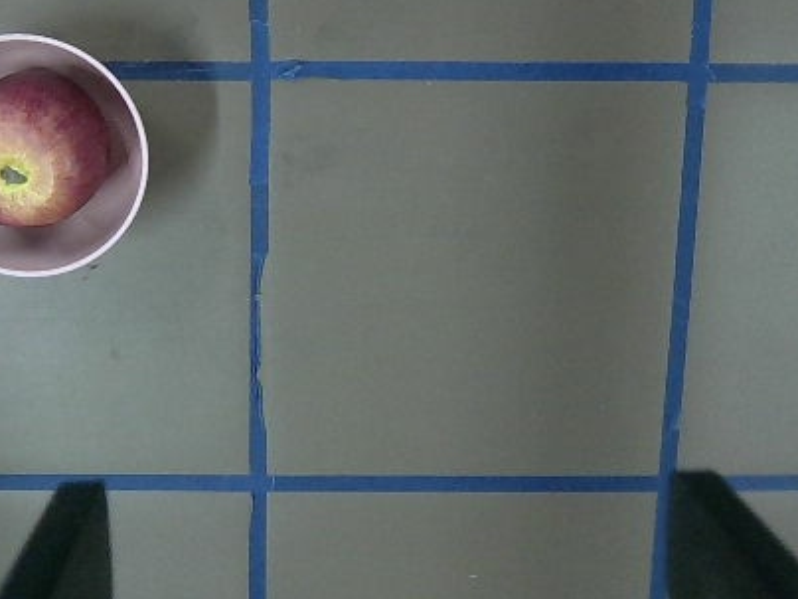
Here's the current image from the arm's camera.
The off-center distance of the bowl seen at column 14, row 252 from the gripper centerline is 170 mm left.
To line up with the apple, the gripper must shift left.
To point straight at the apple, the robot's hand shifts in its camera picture up.
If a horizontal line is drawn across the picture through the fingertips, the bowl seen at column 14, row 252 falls above it.
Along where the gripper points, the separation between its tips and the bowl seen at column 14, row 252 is 313 mm.
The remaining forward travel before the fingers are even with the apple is 286 mm.
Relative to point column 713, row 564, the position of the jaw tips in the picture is higher.
